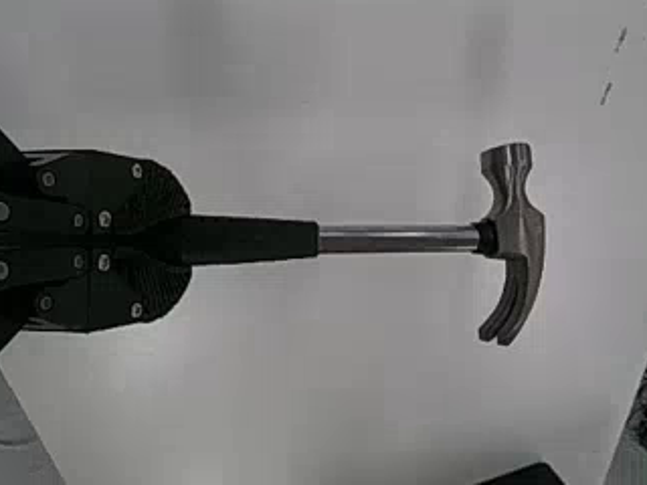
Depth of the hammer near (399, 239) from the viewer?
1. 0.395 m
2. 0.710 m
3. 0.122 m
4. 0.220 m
4
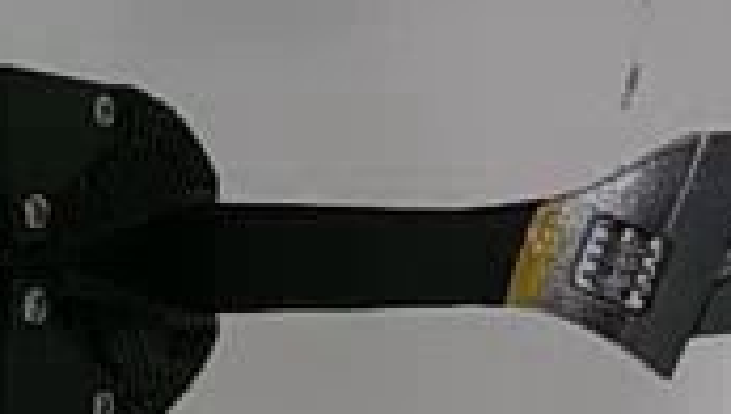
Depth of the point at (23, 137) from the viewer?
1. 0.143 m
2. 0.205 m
1
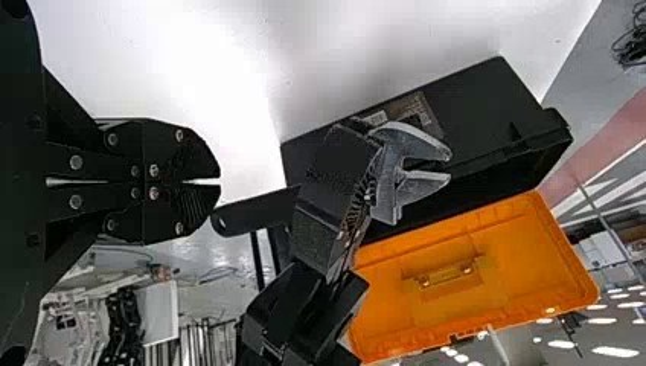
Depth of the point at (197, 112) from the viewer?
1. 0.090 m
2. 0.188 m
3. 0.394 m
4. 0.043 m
3
